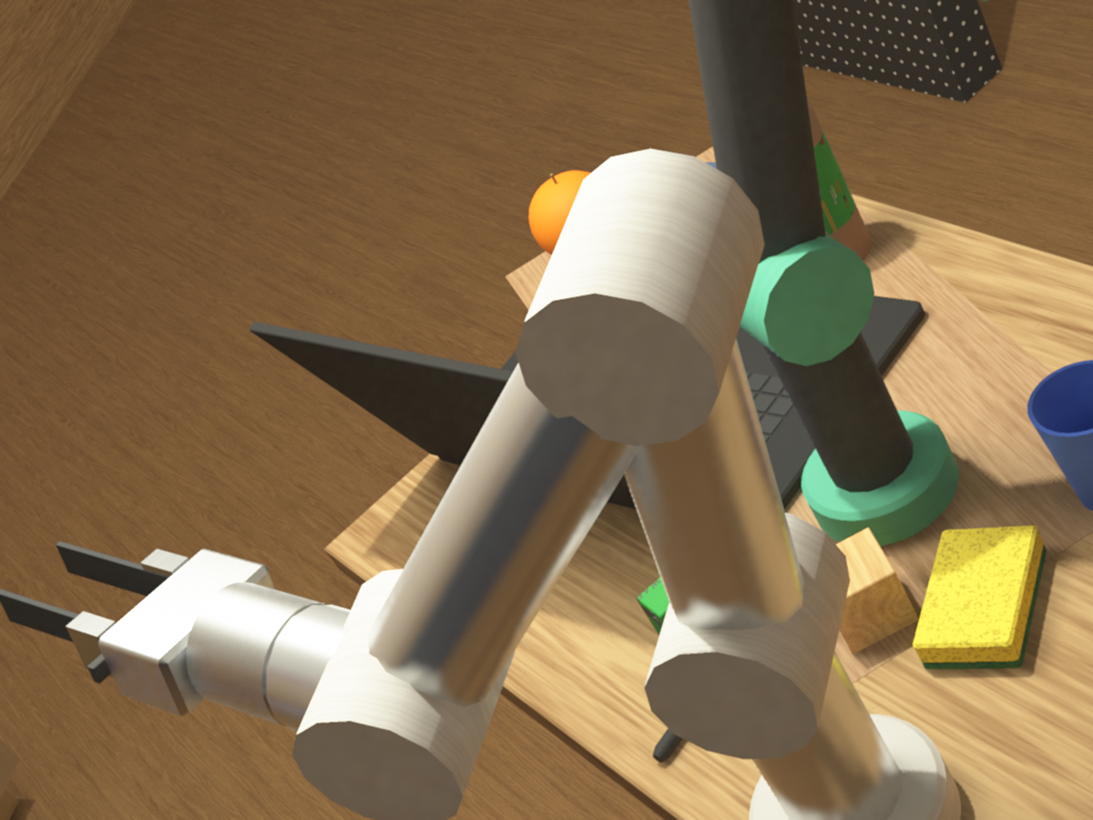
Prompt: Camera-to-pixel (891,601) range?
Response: 120.0 centimetres

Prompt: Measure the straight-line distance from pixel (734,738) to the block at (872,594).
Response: 22.8 centimetres

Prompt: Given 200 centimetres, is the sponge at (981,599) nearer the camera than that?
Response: yes

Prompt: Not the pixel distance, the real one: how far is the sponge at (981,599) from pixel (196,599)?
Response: 47.8 centimetres

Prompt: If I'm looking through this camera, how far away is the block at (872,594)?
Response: 119.3 centimetres

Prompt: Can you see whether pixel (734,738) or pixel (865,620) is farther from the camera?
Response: pixel (865,620)

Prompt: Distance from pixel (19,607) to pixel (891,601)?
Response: 54.0 centimetres

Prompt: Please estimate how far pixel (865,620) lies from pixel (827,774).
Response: 18.8 centimetres

